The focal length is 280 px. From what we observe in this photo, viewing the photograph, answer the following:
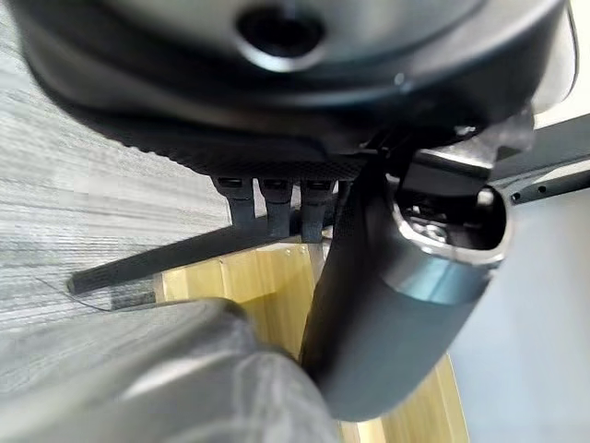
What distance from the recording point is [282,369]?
103mm

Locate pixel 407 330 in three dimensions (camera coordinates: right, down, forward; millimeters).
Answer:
(22, 22, 63)

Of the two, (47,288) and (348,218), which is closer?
(348,218)

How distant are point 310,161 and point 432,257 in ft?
0.131

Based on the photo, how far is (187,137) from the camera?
6.4 centimetres

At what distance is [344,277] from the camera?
0.223 ft

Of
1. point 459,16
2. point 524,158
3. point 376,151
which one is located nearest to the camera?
point 459,16

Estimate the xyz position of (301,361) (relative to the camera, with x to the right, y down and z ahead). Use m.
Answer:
(-0.002, 0.043, 0.093)

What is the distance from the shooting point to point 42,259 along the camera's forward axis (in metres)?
0.563

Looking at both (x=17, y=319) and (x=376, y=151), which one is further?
(x=17, y=319)

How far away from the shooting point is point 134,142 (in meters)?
0.070

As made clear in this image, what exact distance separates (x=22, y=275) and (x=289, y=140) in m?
0.737

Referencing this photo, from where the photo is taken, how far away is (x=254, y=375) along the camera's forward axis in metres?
0.161

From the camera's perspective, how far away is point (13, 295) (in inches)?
20.56

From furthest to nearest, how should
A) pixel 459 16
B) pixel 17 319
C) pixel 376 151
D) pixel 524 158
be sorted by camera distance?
pixel 17 319
pixel 524 158
pixel 376 151
pixel 459 16

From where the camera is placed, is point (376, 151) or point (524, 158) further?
point (524, 158)

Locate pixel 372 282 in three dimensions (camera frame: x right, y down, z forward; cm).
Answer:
(1.4, 1.1, 6.0)

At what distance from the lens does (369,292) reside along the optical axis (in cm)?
6.2

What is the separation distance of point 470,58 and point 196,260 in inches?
10.98

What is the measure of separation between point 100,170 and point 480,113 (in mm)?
825

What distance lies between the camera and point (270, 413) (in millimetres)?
104

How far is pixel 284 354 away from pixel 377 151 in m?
0.083
